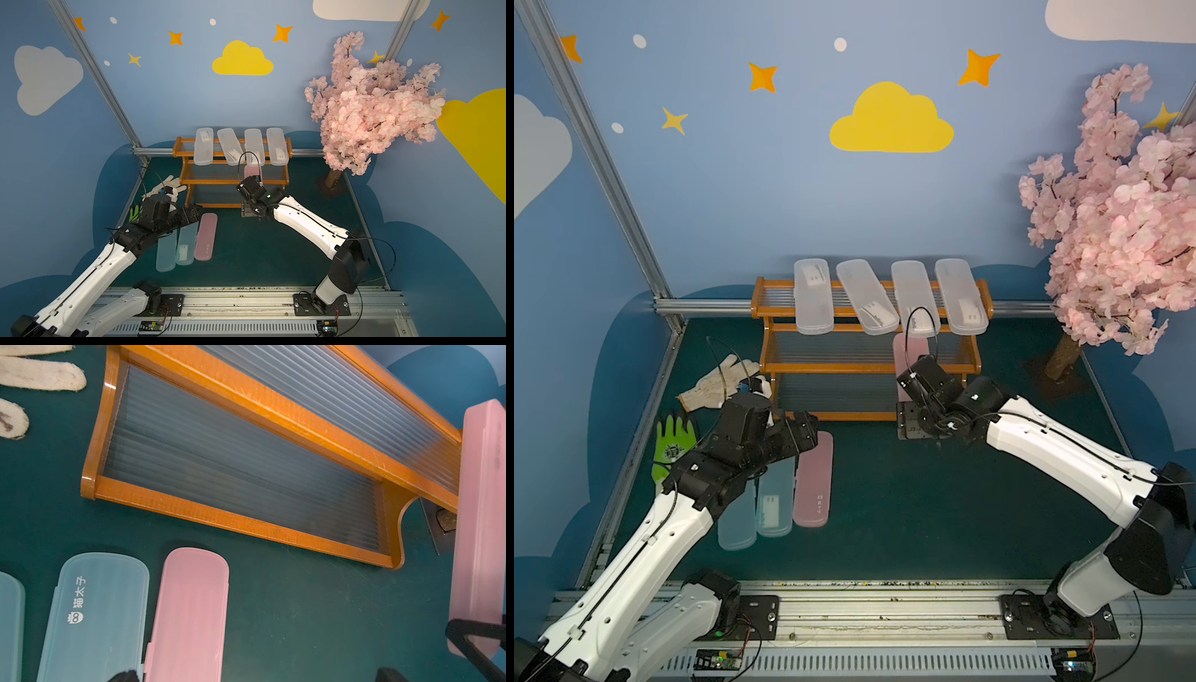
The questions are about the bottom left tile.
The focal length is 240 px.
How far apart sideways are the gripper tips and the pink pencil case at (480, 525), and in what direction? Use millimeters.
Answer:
186 millimeters right
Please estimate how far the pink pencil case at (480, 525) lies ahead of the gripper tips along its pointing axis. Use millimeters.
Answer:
123 millimeters
